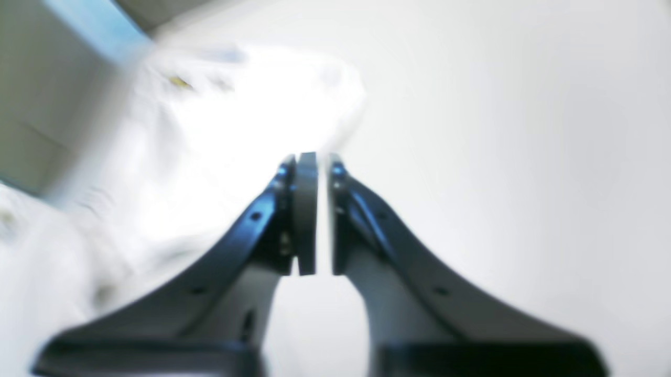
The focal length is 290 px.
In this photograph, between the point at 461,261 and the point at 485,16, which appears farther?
the point at 485,16

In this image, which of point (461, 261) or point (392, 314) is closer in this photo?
point (392, 314)

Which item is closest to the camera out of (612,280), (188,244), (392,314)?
(392,314)

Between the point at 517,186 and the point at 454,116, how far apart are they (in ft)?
0.268

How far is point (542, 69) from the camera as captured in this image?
9.59 inches

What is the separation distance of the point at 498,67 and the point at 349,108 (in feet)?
0.468

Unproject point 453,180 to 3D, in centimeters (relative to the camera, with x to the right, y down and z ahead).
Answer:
(9.2, -0.6, 22.5)

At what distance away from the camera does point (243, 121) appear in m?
0.348

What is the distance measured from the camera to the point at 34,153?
474mm

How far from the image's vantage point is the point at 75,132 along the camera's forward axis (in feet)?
1.657

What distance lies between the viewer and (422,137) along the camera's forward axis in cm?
25.3

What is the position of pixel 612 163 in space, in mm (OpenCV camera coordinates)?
(189, -17, 194)

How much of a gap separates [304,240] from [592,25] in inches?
12.51

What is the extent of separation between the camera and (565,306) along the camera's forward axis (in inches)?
6.49

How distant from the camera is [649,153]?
18.8 centimetres

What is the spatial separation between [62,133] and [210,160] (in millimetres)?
411

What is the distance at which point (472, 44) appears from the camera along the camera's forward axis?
283mm

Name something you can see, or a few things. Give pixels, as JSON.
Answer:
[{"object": "t-shirt", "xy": [209, 105]}]
